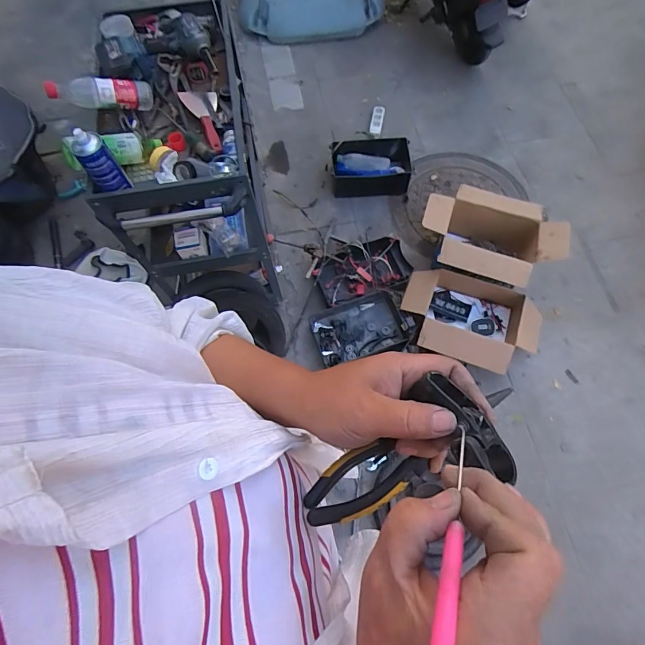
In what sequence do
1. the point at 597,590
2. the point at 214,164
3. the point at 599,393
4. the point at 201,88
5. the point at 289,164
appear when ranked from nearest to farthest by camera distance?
the point at 214,164 < the point at 201,88 < the point at 597,590 < the point at 599,393 < the point at 289,164

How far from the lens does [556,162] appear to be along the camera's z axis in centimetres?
189.4

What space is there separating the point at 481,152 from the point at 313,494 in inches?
78.67

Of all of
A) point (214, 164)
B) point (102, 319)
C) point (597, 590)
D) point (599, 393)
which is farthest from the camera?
point (599, 393)

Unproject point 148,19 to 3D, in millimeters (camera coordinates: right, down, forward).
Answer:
(-488, -852, 1131)

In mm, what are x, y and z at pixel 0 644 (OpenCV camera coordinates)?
(-121, 121, 151)

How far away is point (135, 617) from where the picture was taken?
0.623 feet

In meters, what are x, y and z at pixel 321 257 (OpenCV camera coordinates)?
(-0.005, -0.246, 1.531)

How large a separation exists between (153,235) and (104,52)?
1.514 ft

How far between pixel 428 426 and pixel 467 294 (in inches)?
56.10

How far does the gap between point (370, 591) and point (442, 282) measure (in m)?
1.480

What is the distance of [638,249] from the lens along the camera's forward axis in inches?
66.68

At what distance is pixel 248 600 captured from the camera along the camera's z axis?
0.232 metres

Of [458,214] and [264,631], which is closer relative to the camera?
[264,631]

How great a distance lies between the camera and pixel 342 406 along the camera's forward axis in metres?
0.265

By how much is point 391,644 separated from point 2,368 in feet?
0.748

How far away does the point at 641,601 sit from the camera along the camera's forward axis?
121.4 centimetres

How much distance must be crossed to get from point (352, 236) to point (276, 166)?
0.518 m

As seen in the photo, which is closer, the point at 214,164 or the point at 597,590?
the point at 214,164

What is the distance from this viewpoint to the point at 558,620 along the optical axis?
1.238 metres

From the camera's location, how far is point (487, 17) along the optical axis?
73.77 inches

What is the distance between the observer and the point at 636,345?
1.492 m
